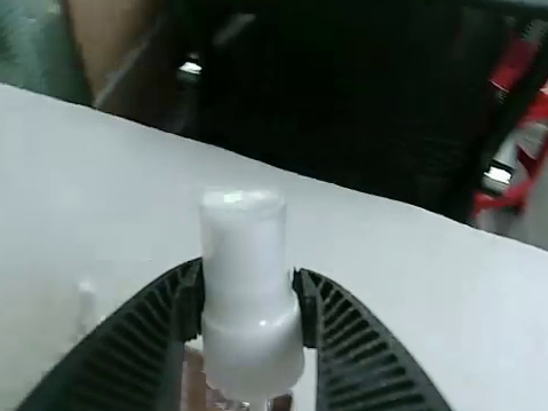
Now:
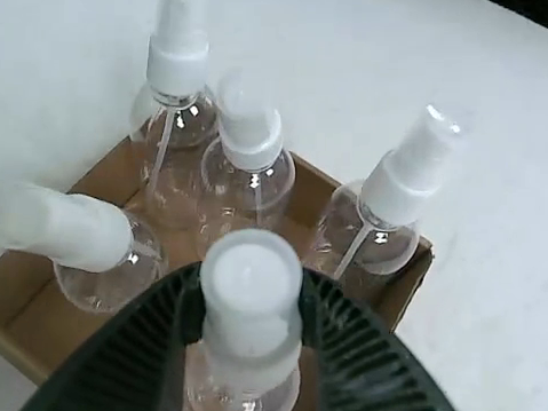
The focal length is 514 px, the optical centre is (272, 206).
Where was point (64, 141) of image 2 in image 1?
[8, 382]
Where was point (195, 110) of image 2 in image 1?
hidden
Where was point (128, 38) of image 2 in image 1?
[44, 281]
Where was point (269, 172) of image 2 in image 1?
hidden
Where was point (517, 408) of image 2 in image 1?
out of view
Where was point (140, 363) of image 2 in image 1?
on the gripper
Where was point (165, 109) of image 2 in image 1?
hidden
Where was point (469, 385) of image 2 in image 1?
out of view
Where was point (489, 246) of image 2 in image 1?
hidden
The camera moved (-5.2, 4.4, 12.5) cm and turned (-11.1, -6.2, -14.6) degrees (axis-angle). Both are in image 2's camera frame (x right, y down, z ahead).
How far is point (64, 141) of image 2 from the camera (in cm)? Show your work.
In image 1: (8, 382)
Lens distortion: small
With the camera's turn undone = (8, 382) rotated by (11.1, 6.2, 14.6) degrees = (61, 213)
Parallax in y = 213 - 141 = 72 px
Pixels from centre = 213 - 206 = 7 px
Depth = (focal length × move down - pixels from centre × move ahead) / parallax = (514 × 4.4 - 7 × 12.5) / 72 = (2261.6 - 87.5) / 72 = 2174.1 / 72 = 30.2 cm
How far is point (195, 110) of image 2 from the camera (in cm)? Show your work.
In image 1: hidden, so can't triangulate
Depth ≈ 21.1 cm
